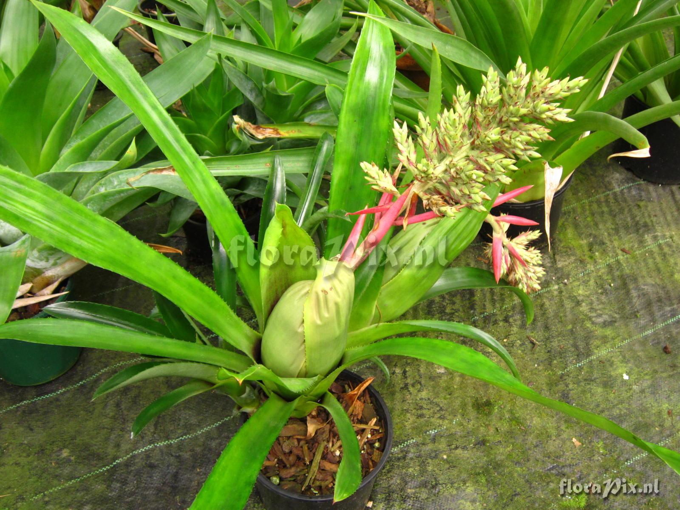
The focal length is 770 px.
(1) what is distance of the spot at (58, 370) to the camera
Solution: about 110.4 cm
(2) Could you estimate how much farther the black plastic pot at (531, 214) is from the camera than the green strap leaf at (268, 58)?
Solution: about 22.9 cm
(3) Checking: how far is the pot rim at (369, 477) from my camera right now?
Solution: about 87.3 cm
(4) Compare the depth of the spot at (226, 427) and the spot at (401, 256); which is closer to the camera?
Solution: the spot at (401, 256)
